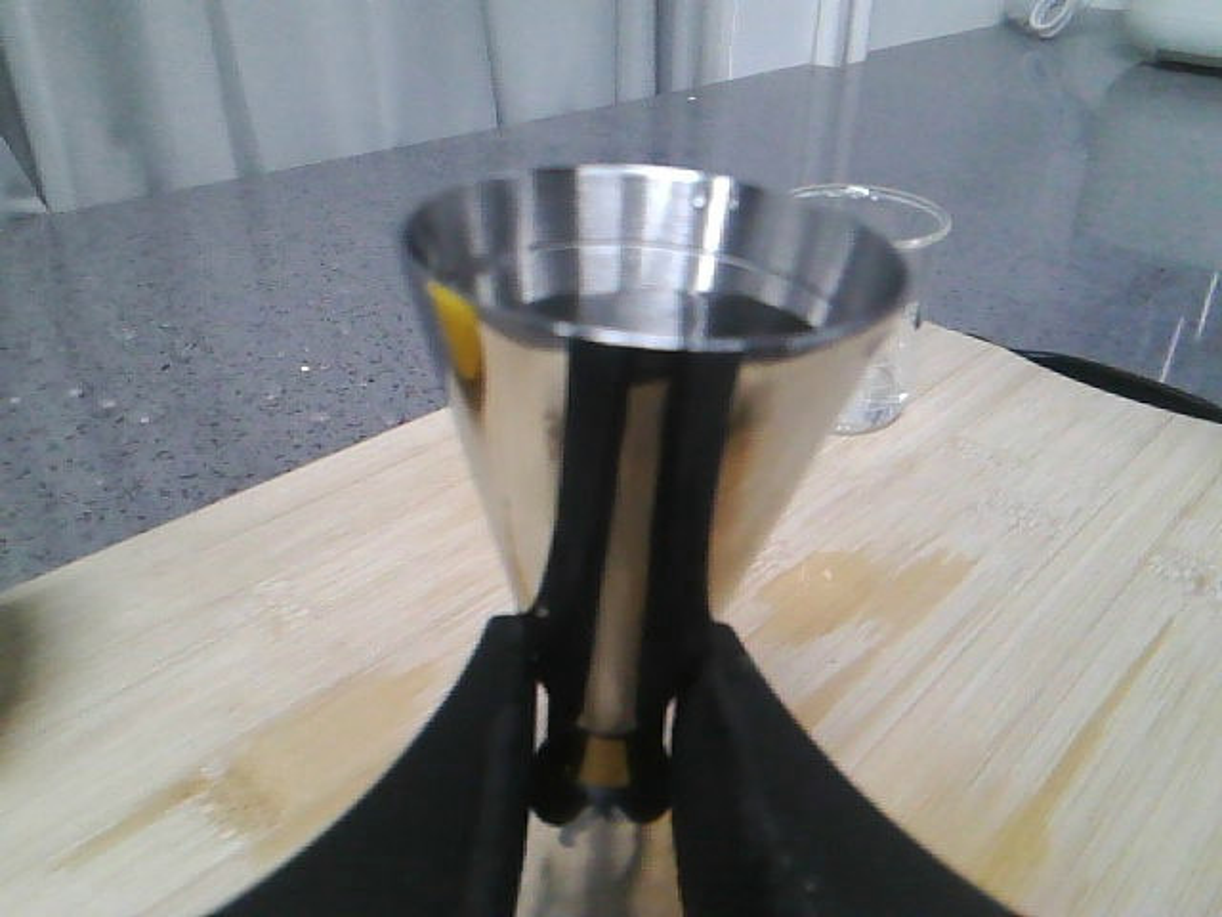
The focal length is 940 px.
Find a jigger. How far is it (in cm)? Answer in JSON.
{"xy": [718, 352], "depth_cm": 6.7}
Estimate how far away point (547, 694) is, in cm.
9.5
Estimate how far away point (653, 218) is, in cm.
10.6
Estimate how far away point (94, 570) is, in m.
0.221
